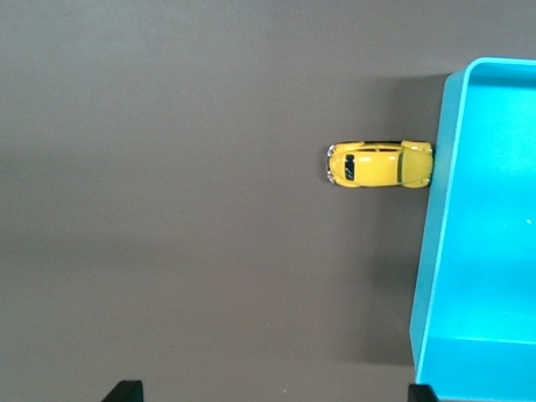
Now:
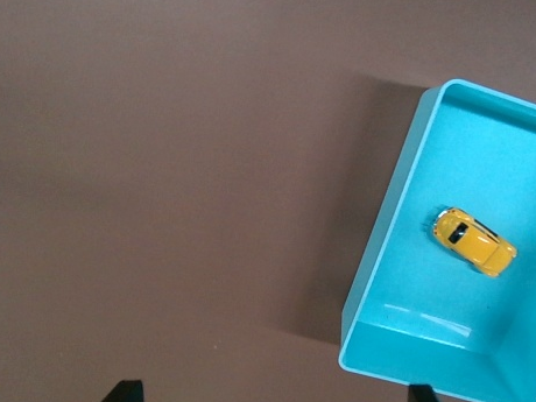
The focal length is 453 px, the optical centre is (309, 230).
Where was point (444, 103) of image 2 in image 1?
[472, 85]
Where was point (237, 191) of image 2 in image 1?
[271, 229]
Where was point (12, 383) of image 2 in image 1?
out of view
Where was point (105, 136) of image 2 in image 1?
[129, 203]
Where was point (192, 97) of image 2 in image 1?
[205, 143]
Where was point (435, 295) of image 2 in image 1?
[508, 293]
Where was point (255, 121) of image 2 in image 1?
[274, 153]
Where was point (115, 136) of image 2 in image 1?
[139, 201]
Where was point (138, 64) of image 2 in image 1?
[144, 124]
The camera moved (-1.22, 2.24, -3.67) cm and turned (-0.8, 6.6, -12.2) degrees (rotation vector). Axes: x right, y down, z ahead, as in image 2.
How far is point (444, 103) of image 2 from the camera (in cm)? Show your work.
In image 1: (472, 85)
Lens distortion: small
With the camera's turn undone = (472, 85) rotated by (0.8, -6.6, 12.2) degrees = (442, 115)
Disparity in y = 115 - 103 = 12 px
Pixels from centre = 115 - 230 = -115 px
Depth = (focal length * move down - pixels from centre * move ahead) / disparity = (453 * 2.24 - (-115) * (-3.67)) / 12 = (1014.72 - 422.05) / 12 = 592.67 / 12 = 49.4 cm
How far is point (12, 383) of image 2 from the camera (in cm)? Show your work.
In image 1: out of view, so can't triangulate
Depth ≈ 62.0 cm
